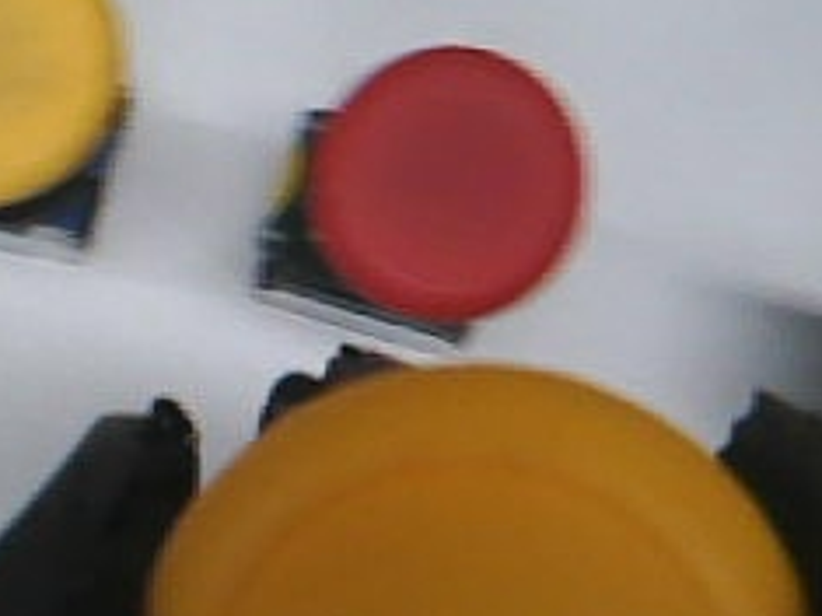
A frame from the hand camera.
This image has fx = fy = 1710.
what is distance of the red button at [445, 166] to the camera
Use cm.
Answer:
about 22.7 centimetres
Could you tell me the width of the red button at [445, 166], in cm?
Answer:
about 3.8 centimetres
